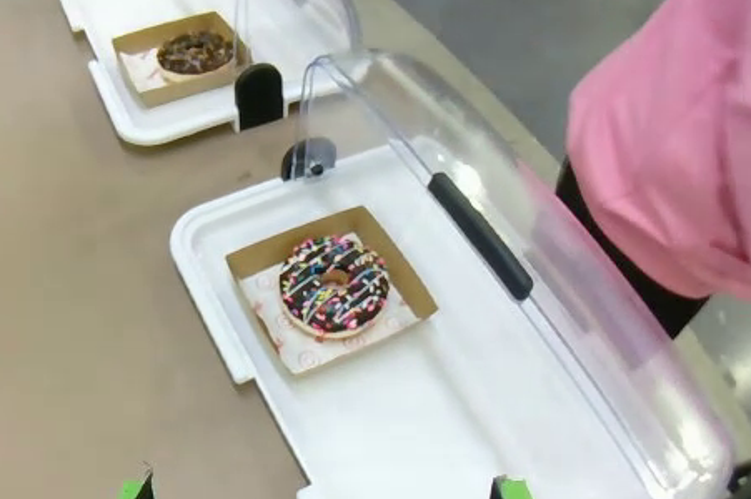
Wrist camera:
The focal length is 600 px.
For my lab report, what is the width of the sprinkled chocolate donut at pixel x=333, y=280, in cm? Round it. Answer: 9 centimeters.
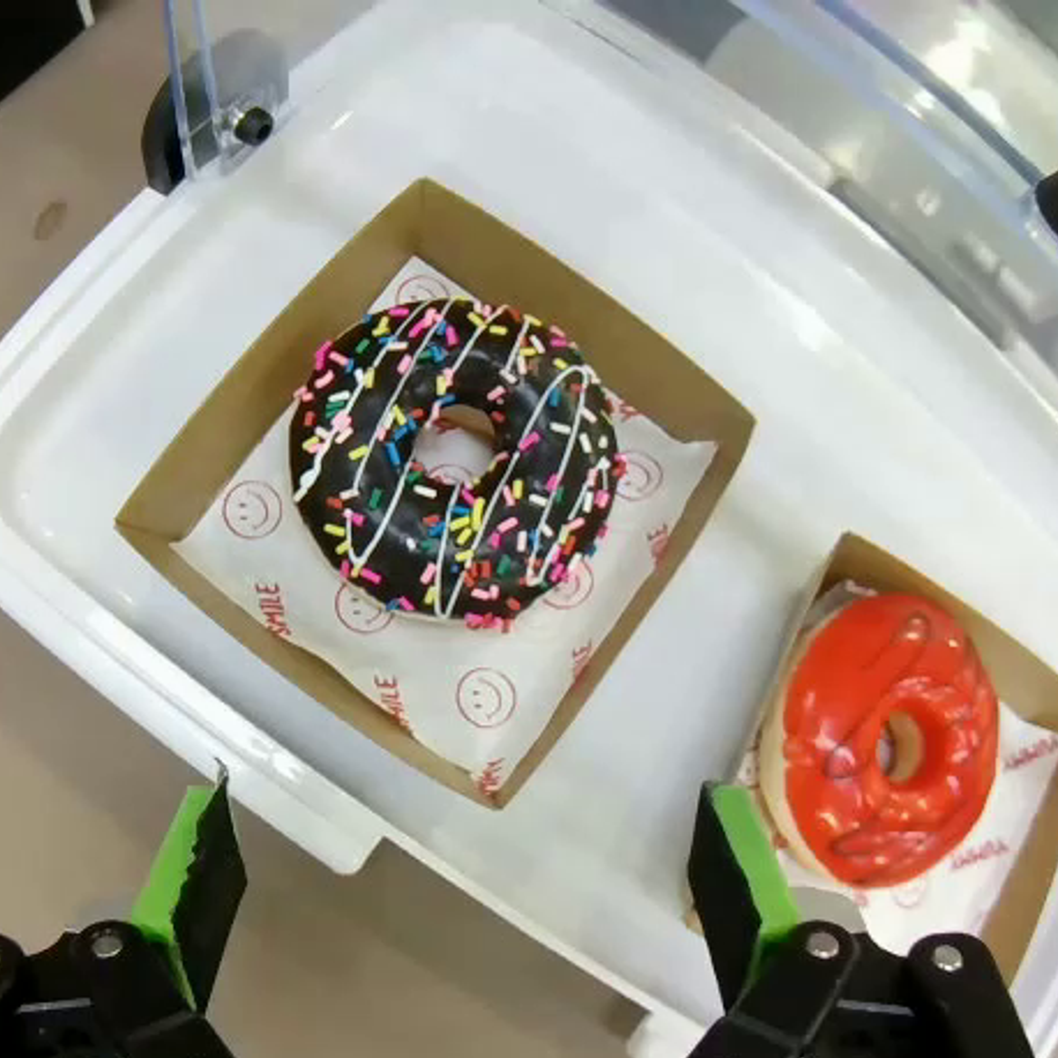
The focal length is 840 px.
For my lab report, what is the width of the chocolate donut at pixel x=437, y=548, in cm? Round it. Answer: 9 centimeters.
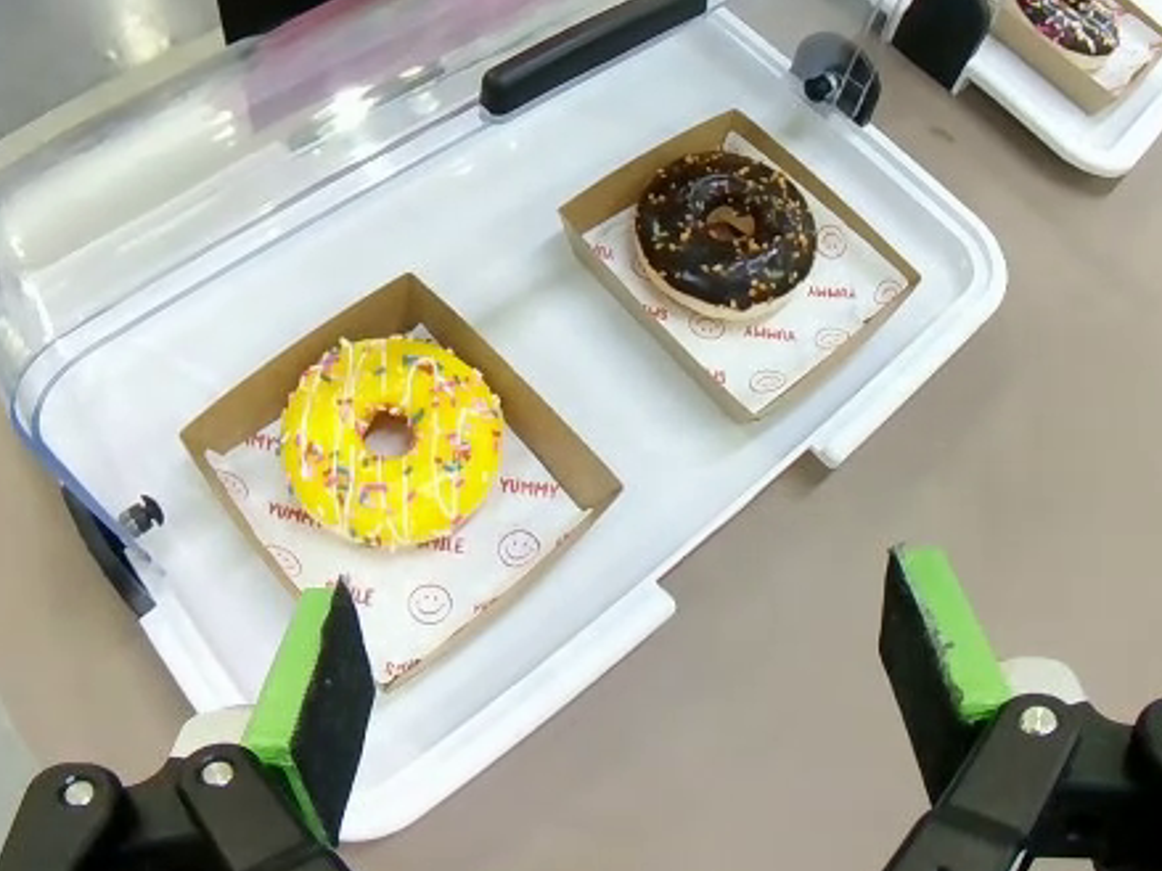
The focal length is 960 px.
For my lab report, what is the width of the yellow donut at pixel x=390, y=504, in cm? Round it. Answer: 9 centimeters.
